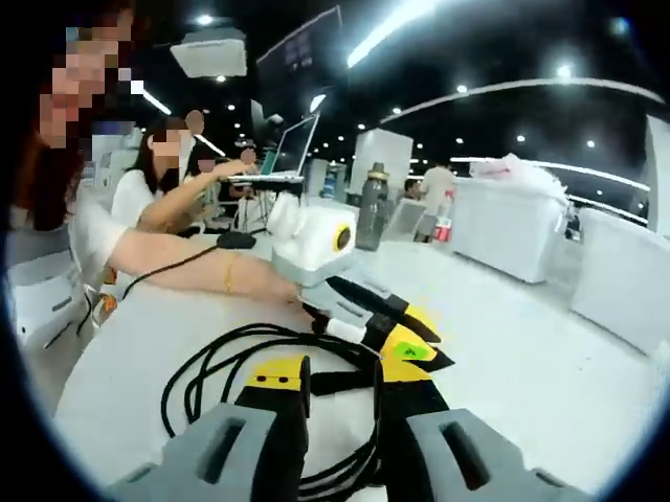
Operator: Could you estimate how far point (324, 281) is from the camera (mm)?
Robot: ~211 millimetres.
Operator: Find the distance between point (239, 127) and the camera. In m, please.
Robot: ~4.365 metres.
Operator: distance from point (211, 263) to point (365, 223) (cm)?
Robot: ~42.9 centimetres.
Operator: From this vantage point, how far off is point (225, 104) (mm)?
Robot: ~3258 millimetres.
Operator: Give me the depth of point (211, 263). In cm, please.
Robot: ~24.8 centimetres.
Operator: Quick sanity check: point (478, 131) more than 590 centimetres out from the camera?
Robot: No.
